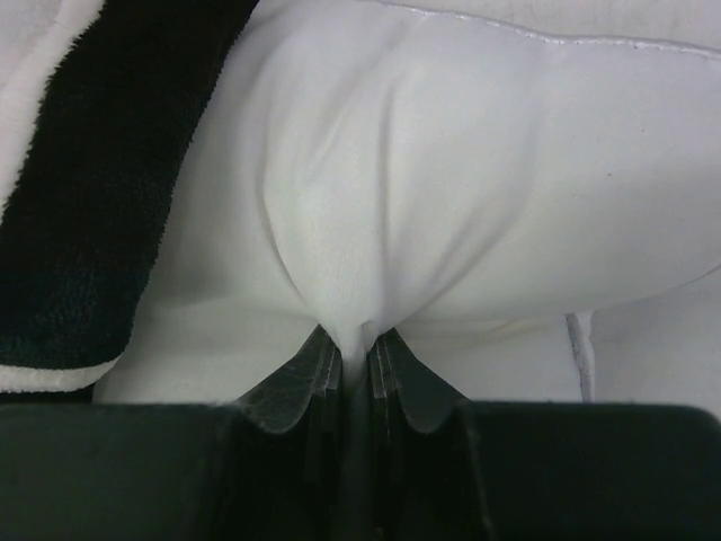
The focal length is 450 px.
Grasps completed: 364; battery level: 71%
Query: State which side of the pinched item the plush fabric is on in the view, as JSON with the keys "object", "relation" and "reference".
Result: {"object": "plush fabric", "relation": "to the left of", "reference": "pinched item"}
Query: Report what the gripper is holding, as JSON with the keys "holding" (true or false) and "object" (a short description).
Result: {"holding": true, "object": "soft white fabric item, pinched between the fingers"}
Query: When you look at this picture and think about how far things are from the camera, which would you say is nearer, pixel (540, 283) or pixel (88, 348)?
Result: pixel (88, 348)
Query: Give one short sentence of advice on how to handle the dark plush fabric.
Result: Grasp a thick fold of it firmly, since the soft pile can slip or shift.
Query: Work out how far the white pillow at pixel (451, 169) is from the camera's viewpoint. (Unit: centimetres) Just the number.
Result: 17.3
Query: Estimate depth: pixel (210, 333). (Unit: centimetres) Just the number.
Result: 16.8
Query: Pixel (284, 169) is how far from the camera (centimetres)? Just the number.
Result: 17.6
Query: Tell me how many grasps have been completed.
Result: 364 grasps
